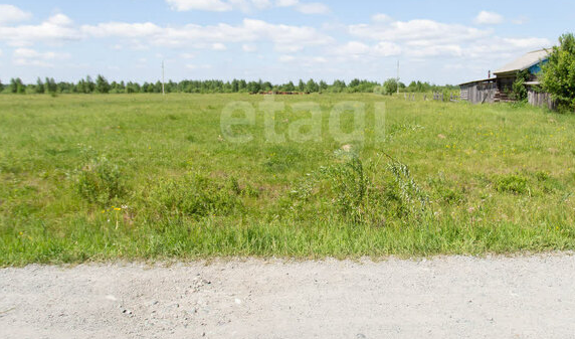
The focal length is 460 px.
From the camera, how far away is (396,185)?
7.18 metres

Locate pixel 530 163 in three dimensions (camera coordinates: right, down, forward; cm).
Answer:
(607, -15, 1118)

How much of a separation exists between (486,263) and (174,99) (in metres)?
57.9

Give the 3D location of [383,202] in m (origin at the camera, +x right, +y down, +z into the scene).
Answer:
(1.41, 0.48, 6.63)

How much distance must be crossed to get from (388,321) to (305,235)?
1.98 meters

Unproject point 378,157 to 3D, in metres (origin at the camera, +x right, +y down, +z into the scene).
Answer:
(2.33, -0.31, 11.53)

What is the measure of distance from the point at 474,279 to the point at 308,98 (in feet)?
175

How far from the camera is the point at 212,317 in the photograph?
3531mm

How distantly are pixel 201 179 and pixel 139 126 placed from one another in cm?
1318

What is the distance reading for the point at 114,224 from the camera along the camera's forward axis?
6.51m

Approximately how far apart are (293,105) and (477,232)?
32062mm

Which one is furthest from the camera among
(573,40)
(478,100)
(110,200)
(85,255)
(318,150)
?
(478,100)

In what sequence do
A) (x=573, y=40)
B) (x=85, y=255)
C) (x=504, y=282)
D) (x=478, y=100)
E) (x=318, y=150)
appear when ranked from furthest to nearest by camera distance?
1. (x=478, y=100)
2. (x=573, y=40)
3. (x=318, y=150)
4. (x=85, y=255)
5. (x=504, y=282)

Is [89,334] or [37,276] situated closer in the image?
[89,334]

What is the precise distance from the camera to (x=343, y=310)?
358cm

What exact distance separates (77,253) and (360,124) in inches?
705

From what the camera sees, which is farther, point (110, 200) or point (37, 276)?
point (110, 200)

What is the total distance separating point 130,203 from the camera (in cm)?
780

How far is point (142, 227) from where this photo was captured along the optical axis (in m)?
5.99

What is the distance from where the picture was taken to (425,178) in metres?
9.71

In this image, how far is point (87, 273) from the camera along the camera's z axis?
4.49m

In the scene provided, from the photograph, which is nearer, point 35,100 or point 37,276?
point 37,276

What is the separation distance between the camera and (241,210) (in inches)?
294
